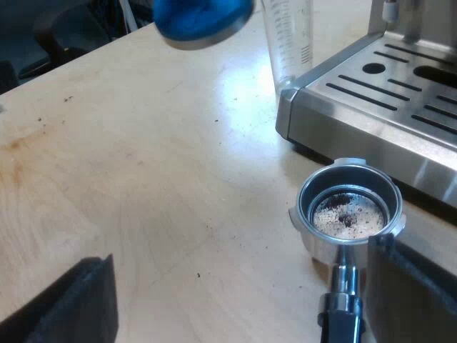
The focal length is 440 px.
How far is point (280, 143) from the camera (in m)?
0.408
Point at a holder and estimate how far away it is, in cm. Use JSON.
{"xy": [350, 211], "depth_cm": 27.3}
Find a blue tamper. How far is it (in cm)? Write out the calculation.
Location: (203, 21)
Opposite edges: (155, 25), (244, 25)
Size in the image = 244 - 155 = 89 px
Physical size ≈ 4.3 cm
Depth = focal length · physical size / size in the image = 440 · 4.3 / 89 = 21.3 cm
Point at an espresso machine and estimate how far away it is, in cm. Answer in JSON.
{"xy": [378, 115], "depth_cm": 32.1}
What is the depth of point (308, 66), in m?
0.445
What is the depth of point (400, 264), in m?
0.093
